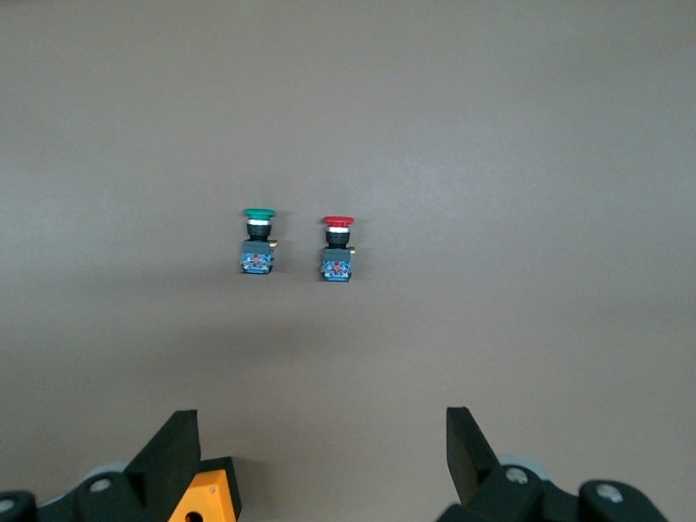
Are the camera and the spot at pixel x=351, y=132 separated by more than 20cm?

Yes.

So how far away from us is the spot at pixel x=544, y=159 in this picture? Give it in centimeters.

~52.4cm.

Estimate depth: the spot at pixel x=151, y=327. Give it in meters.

~0.539m.

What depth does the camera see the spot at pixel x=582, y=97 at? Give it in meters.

~0.516m.

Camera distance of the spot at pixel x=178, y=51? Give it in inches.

~20.0in.

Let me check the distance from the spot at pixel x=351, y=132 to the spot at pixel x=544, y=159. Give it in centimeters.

~24.3cm.

